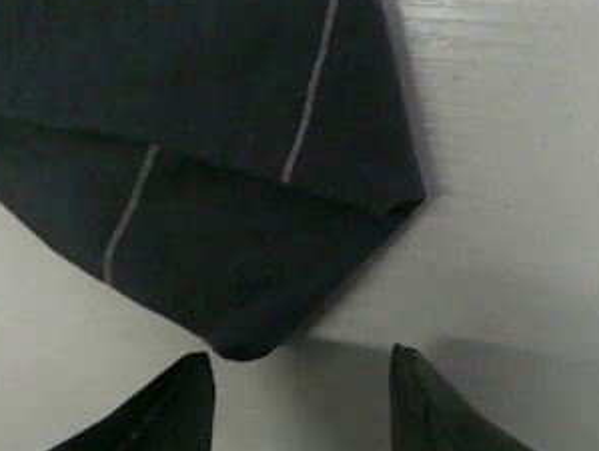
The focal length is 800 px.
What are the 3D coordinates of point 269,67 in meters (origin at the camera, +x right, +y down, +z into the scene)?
(-0.005, -0.028, 0.145)

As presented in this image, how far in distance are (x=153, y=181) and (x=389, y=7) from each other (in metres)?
0.056

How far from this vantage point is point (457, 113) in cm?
14.0

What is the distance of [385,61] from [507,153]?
2.7 centimetres

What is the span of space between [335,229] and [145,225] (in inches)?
1.50

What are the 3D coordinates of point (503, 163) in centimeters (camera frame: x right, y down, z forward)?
(3.6, -1.1, 13.9)

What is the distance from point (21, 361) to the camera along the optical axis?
18.9 cm

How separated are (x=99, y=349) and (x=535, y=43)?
11.3cm

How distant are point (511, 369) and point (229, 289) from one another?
0.191ft

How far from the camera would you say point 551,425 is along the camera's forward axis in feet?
0.477

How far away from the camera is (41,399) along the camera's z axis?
18.9 cm

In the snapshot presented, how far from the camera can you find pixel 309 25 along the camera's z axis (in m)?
0.142

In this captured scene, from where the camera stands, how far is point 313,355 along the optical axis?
161 mm

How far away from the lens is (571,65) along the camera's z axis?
0.434 ft

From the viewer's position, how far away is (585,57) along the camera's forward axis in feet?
0.431

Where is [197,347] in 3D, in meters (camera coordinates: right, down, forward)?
(-0.022, 0.026, 0.170)

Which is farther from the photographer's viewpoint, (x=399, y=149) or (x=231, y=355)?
(x=231, y=355)

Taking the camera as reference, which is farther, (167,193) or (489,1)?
(167,193)

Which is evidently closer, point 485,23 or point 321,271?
point 485,23

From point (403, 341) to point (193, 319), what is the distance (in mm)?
44

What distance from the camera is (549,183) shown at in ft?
0.450
